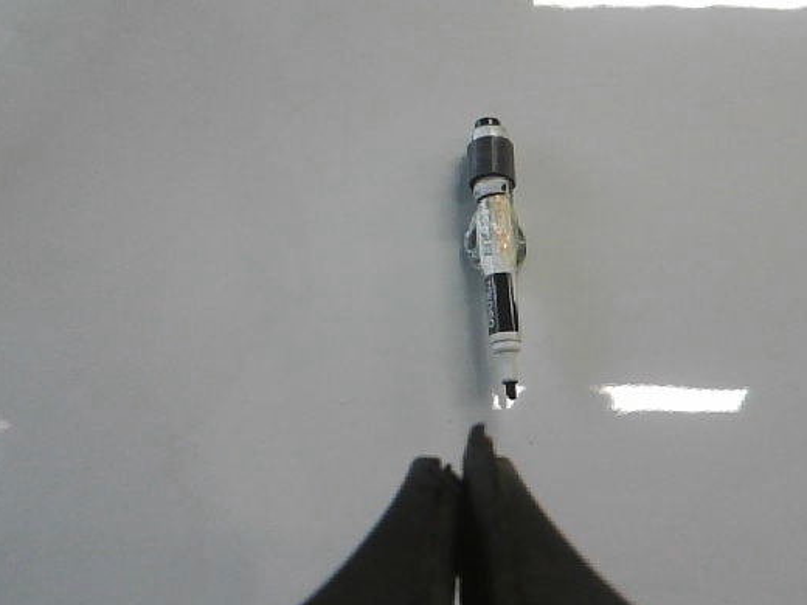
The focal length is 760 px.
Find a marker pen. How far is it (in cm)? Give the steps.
Location: (498, 258)
Endpoints: (495, 118), (495, 377)
Span in pixels = 377 − 118 = 259 px
Physical span ≈ 12.5 cm
Depth = focal length × physical span ÷ span in pixels = 760 × 12.5 ÷ 259 = 36.7 cm
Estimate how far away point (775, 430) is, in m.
0.375
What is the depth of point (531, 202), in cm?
38.9
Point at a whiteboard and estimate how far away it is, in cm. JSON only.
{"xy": [200, 233], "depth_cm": 38.0}
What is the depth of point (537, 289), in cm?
38.2
